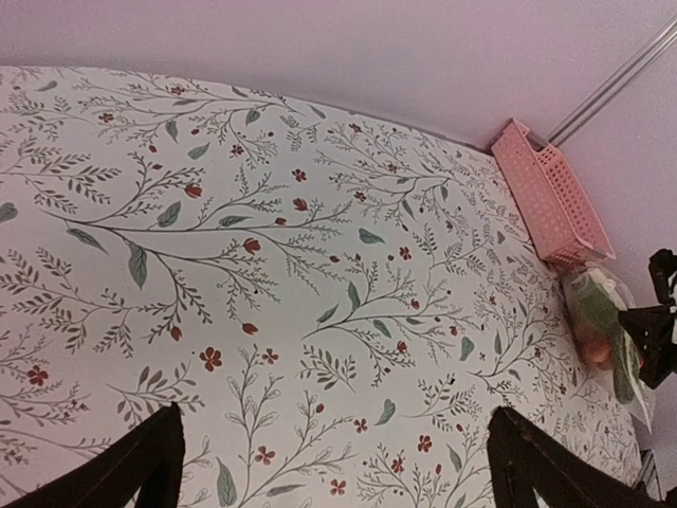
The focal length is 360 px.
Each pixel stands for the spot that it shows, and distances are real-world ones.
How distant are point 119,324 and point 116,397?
5.2cm

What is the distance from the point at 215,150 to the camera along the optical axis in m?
0.338

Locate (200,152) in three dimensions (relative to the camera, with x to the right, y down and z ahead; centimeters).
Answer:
(-13.2, -9.4, 32.8)

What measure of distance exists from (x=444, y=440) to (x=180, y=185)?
0.336 m

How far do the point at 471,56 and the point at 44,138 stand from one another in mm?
559

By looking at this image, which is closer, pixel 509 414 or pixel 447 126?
pixel 509 414

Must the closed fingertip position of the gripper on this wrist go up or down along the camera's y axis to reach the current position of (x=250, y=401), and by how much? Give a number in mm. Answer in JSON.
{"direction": "down", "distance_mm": 58}

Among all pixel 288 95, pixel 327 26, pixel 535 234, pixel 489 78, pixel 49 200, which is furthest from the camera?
pixel 535 234

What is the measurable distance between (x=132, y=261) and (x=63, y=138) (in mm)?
151

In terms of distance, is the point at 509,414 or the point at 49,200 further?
the point at 49,200

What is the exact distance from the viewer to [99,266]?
23.0cm

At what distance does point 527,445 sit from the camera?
0.071m

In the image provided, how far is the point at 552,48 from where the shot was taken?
1.549 feet

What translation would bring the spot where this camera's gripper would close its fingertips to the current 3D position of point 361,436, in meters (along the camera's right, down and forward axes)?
(0.021, 0.098, 0.168)

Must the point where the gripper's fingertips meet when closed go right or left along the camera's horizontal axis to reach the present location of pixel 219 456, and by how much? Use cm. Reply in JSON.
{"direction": "left", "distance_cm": 7.8}

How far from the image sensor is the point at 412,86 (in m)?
0.504

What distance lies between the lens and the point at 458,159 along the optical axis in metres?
0.577

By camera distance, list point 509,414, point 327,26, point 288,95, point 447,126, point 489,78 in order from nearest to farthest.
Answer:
point 509,414, point 327,26, point 288,95, point 489,78, point 447,126

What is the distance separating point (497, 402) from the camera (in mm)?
345

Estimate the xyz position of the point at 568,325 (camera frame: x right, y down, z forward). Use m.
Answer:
(0.384, 0.126, 0.500)

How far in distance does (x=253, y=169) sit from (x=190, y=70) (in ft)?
0.557

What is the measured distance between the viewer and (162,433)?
0.267ft

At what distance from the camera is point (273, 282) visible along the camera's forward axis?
29.8 cm

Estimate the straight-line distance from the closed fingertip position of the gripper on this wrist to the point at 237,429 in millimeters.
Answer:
164

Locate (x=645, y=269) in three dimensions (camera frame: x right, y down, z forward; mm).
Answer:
(626, 41, 539)

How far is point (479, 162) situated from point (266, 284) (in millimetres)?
493

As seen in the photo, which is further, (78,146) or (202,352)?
(78,146)
